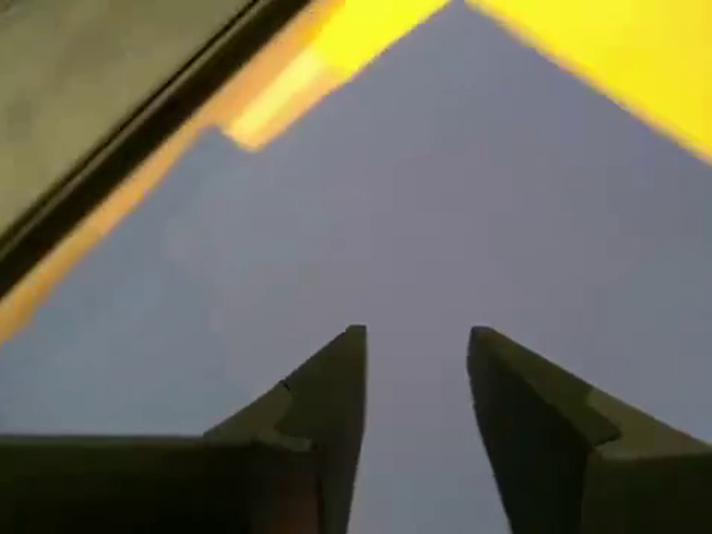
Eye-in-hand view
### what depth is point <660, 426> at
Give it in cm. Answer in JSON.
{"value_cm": 6.1}

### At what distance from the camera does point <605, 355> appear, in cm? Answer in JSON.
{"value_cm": 18.8}

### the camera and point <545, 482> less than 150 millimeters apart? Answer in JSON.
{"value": true}

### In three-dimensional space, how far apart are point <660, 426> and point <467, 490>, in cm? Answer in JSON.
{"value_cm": 14.2}

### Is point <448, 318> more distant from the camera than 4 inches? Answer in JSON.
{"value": true}

